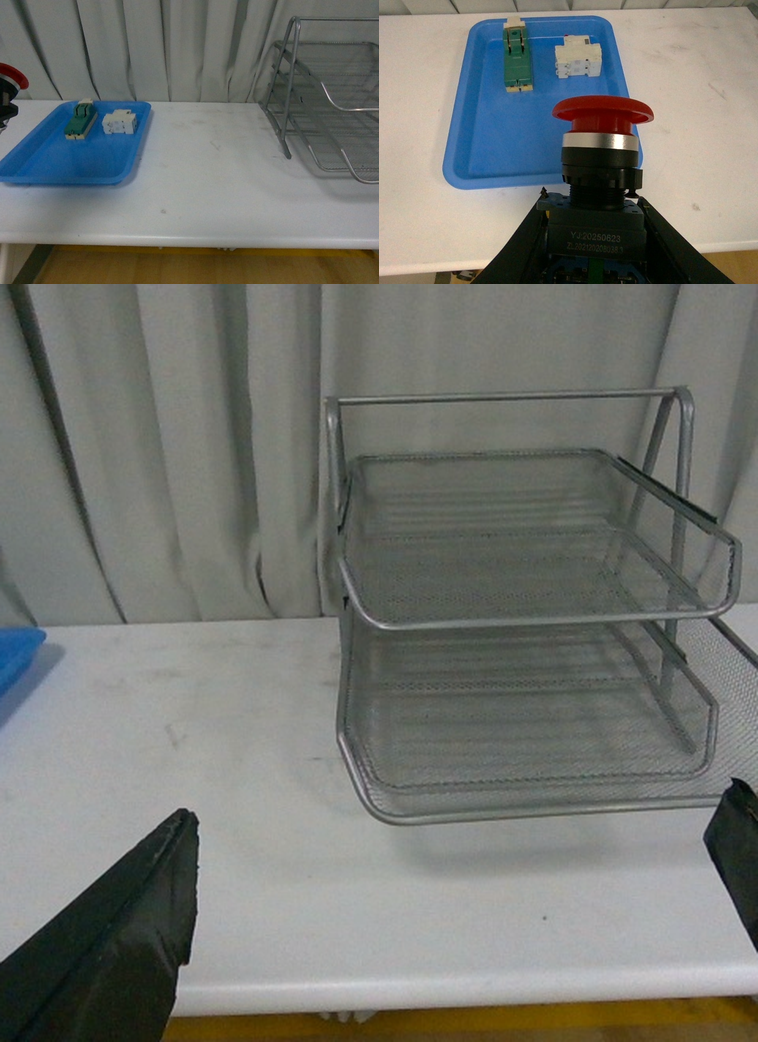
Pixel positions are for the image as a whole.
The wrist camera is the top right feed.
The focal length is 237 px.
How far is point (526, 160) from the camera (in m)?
0.336
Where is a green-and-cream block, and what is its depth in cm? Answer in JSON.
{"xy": [516, 56], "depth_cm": 38.9}
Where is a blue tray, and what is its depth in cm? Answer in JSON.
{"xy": [486, 148], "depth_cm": 34.5}
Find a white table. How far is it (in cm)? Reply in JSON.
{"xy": [699, 77], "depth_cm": 41.8}
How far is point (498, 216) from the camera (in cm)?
30.2
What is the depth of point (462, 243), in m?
0.286
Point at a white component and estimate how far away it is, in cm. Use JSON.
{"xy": [578, 56], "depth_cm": 38.2}
